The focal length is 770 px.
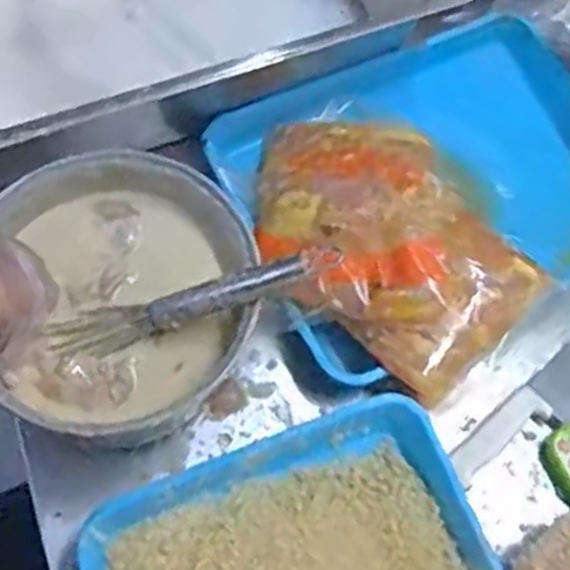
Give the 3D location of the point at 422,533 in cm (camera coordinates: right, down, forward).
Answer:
(11.1, 19.9, 67.1)

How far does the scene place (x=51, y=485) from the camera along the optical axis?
2.124 feet

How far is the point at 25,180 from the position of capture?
0.62 m

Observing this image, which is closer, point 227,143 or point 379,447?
point 379,447

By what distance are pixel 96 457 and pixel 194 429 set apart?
0.287ft

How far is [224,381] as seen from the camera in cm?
71.2

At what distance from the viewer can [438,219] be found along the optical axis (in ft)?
2.39

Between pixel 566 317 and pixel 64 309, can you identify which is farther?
pixel 566 317

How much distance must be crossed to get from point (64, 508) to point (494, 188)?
529mm

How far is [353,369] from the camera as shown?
0.70 m

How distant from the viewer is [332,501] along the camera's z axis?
0.68m

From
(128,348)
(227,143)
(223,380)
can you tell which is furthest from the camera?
(227,143)

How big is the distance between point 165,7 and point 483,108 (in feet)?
1.23

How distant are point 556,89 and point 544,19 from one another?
107mm

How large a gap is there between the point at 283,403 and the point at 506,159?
364 mm

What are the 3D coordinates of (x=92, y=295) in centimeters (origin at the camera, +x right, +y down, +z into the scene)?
(-16.3, 0.8, 65.9)

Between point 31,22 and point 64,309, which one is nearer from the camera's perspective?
point 64,309

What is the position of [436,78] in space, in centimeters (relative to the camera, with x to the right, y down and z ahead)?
(16.7, -22.6, 83.0)

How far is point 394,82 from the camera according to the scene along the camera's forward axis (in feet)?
2.71

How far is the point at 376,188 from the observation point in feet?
2.37

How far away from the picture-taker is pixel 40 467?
641 mm

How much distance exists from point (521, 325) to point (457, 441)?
0.401ft

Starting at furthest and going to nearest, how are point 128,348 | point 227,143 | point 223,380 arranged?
point 227,143
point 223,380
point 128,348
